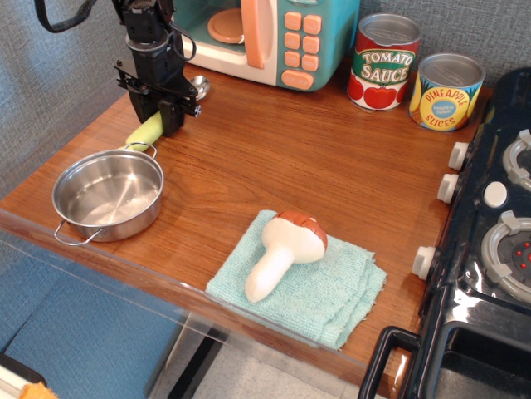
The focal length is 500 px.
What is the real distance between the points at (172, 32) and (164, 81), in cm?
4.9
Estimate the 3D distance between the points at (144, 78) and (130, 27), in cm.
5.8
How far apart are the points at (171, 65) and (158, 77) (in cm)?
2.1
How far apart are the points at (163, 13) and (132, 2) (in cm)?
3.0
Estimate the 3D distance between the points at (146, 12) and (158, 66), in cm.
5.6
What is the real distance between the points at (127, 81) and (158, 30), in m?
0.092
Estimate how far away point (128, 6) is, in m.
0.454
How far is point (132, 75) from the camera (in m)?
0.518
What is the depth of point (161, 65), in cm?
49.5
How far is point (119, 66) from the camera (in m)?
0.527
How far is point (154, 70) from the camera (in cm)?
49.2
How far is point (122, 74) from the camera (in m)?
0.538
